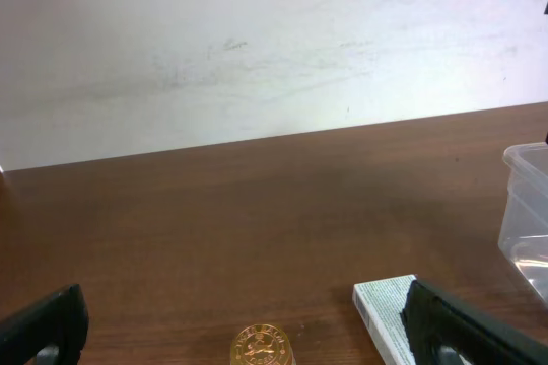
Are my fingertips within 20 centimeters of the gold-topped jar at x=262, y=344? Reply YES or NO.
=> YES
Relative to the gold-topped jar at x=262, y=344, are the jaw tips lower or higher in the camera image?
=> higher
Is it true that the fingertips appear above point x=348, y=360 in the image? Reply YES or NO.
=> YES
